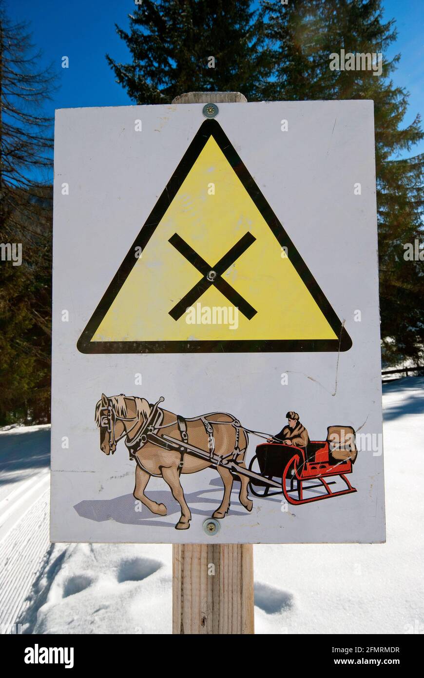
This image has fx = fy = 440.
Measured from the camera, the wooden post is 0.546 m away.
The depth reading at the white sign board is 0.542 m.
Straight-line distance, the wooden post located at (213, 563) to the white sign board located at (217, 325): 0.296 m.
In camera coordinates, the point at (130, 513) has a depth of 0.534 m.
